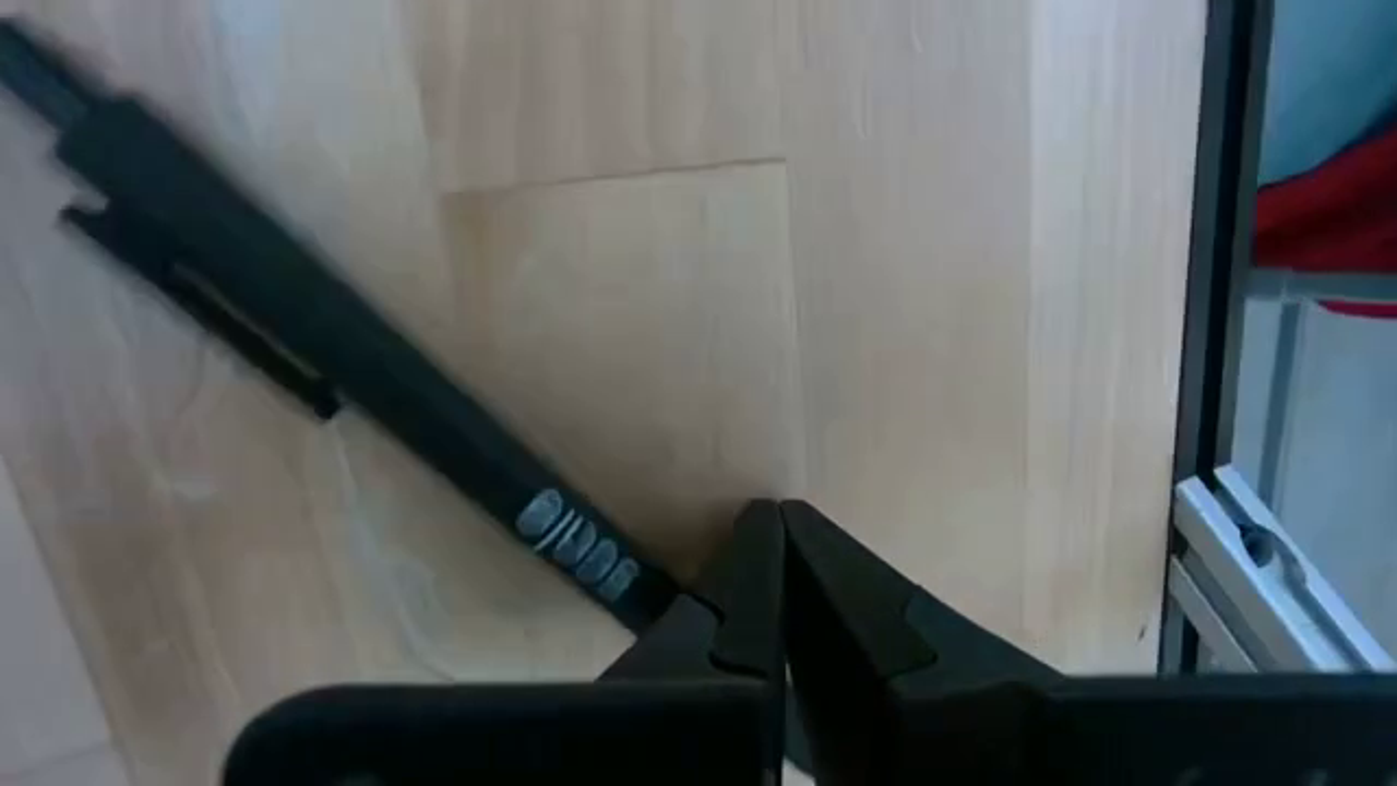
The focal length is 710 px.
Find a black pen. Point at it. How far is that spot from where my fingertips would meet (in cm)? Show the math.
Where the fingertips would meet: at (769, 523), depth ≈ 11.0 cm
Black pen: at (328, 374), depth ≈ 7.5 cm
Forward = object depth − fingertip depth = 7.5 − 11.0 = -3.5 cm
Right of the fingertips ≈ -5.0 cm
Down from the fingertips ≈ -2.2 cm
Total distance = √(forward² + right² + down²) = √((-3.5)² + (-5.0)² + (-2.2)²) = 6.5 cm
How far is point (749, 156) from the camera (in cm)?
8.8
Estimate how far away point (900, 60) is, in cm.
9.2
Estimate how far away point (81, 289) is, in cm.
6.8
